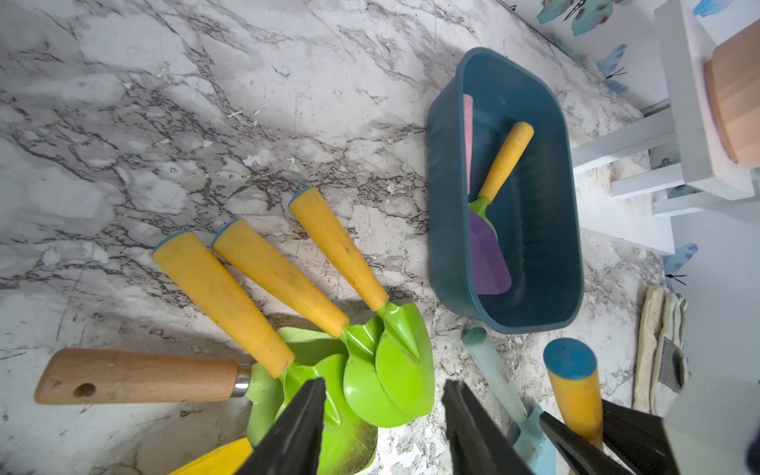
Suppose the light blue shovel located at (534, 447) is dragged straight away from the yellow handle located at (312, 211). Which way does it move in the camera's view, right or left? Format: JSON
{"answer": "right"}
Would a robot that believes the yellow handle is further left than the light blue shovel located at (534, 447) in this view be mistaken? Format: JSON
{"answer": "no"}
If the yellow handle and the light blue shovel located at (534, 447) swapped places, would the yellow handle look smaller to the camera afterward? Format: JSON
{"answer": "yes"}
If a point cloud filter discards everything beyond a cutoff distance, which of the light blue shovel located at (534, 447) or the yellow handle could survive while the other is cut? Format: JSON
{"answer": "the yellow handle"}
